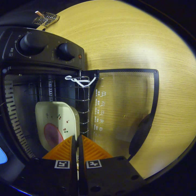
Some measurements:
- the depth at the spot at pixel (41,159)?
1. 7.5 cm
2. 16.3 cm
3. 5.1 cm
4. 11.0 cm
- 3
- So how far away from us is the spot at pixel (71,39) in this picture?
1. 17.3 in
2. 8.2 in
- 2
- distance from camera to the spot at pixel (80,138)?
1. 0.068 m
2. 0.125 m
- 2
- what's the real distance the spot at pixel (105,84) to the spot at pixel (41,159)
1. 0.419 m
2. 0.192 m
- 2
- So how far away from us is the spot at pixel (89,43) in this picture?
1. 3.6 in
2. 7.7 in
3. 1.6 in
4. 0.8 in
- 2
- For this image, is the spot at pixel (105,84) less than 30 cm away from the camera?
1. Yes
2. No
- 1
